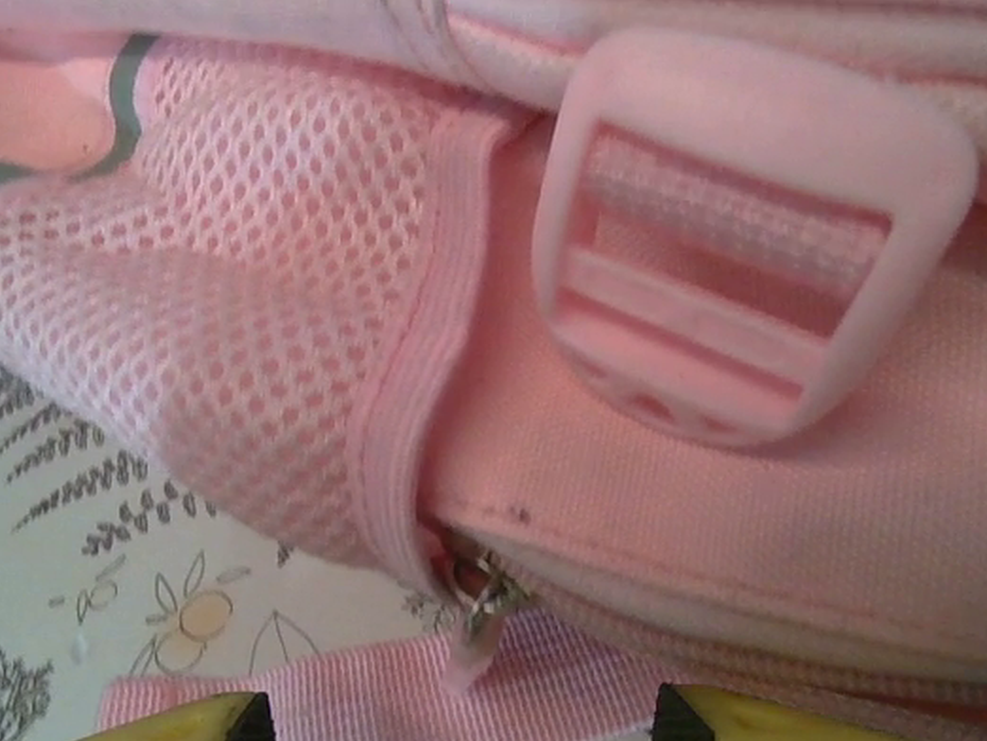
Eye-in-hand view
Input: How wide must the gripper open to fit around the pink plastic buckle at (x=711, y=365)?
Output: roughly 1.4 inches
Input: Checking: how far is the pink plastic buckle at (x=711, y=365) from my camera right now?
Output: roughly 2.9 inches
